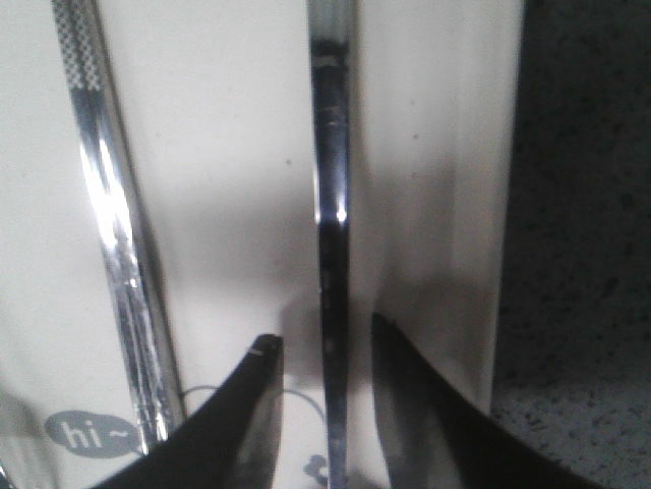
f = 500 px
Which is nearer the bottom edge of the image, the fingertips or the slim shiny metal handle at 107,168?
The fingertips
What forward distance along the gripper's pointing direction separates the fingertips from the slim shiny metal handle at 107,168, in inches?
0.8 in
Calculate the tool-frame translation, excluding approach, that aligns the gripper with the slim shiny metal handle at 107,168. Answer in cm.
Left 5.5 cm, up 4.3 cm
